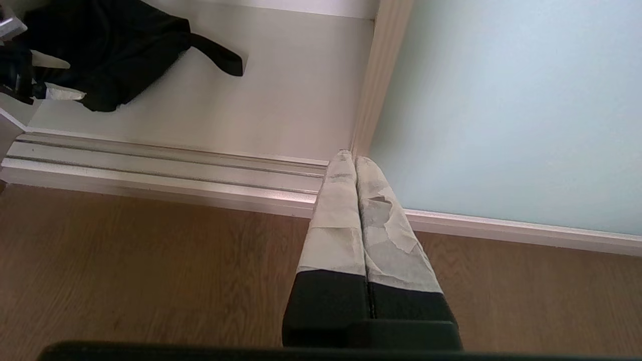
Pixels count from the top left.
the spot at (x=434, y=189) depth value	559 mm
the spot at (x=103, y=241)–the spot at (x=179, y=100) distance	354 mm
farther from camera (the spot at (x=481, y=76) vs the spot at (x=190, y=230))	the spot at (x=190, y=230)
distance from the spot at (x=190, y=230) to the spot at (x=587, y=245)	912 mm
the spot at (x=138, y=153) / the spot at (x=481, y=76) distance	679 mm
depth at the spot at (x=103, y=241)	683 mm
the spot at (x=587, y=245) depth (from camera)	744 mm
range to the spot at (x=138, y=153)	698 mm
